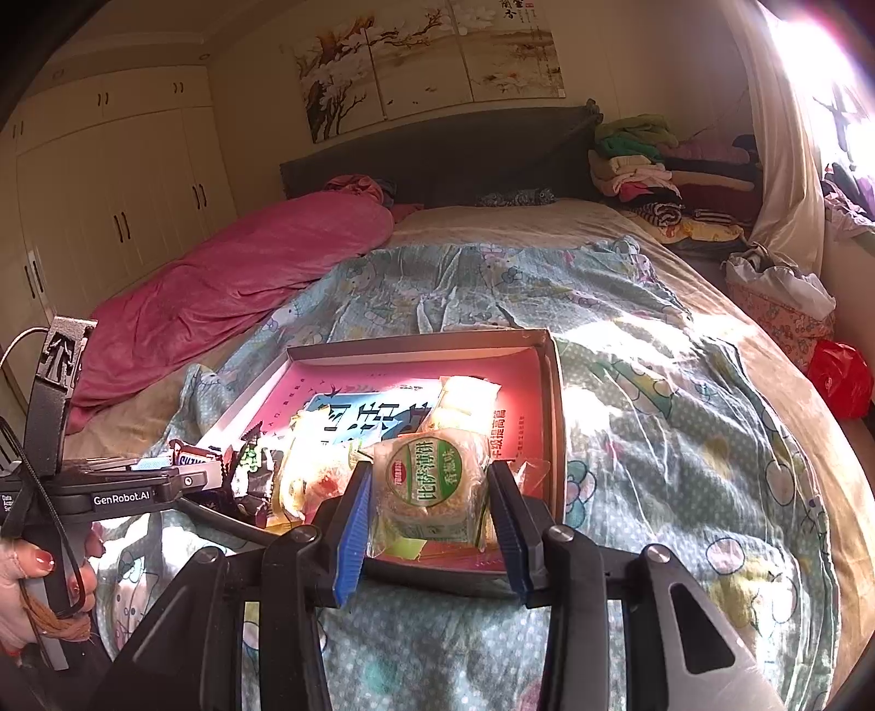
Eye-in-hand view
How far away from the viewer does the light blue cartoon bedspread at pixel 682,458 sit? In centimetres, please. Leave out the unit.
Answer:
17.7
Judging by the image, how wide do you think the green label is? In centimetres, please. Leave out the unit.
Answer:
2.3
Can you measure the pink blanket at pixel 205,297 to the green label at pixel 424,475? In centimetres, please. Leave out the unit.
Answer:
70.6
